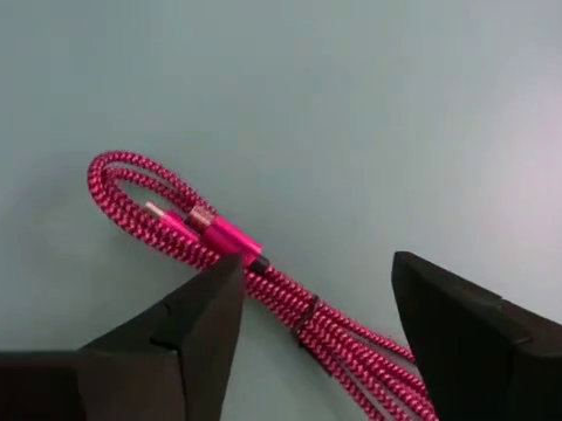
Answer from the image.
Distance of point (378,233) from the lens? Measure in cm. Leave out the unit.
14.0
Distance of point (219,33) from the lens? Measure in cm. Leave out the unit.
14.0
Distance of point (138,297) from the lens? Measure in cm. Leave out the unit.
11.4
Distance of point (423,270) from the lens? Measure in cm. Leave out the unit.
9.1
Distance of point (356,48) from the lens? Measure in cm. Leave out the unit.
15.6
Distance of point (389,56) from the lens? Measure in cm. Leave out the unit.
16.0
